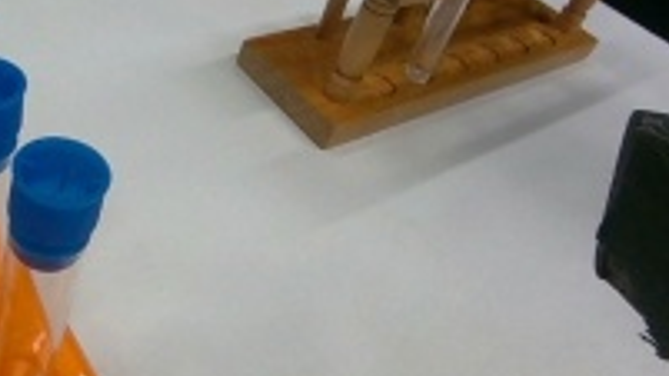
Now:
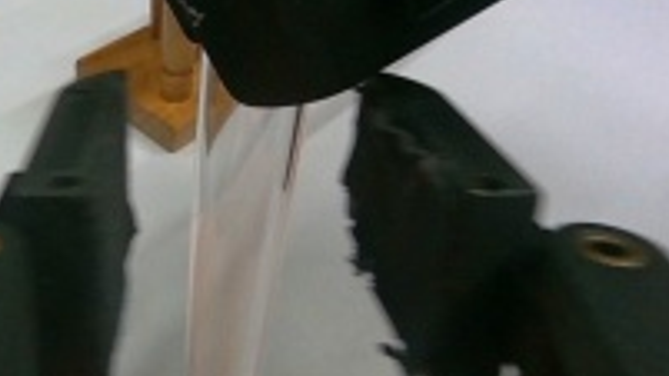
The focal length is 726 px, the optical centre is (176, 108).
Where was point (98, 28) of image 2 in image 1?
[258, 16]
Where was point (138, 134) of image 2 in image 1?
[291, 124]
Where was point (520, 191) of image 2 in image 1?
moved
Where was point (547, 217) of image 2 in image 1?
out of view
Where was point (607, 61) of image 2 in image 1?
out of view
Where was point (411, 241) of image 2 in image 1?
on the gripper
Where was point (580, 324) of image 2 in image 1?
on the gripper
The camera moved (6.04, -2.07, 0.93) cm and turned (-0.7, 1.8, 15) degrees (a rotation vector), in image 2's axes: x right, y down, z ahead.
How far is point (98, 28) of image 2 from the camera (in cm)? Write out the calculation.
Same point in image 1: (258, 16)
Lens distortion: small
Without the rotation = (258, 16) rotated by (0.7, -1.8, -15) degrees = (208, -8)
Parallax in x = 208 - 98 = 110 px
Pixels from centre = 208 - 176 = 32 px
Depth = (focal length * move right - pixels from centre * move ahead) / parallax = (726 * 6.04 - 32 * 0.93) / 110 = (4385.04 - 29.76) / 110 = 4355.28 / 110 = 39.6 cm
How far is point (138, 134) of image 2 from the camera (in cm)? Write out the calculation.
Same point in image 1: (291, 124)
Lens distortion: small
Without the rotation = (291, 124) rotated by (0.7, -1.8, -15) degrees = (267, 88)
Parallax in x = 267 - 138 = 129 px
Pixels from centre = 267 - 176 = 91 px
Depth = (focal length * move right - pixels from centre * move ahead) / parallax = (726 * 6.04 - 91 * 0.93) / 129 = (4385.04 - 84.63) / 129 = 4300.41 / 129 = 33.3 cm
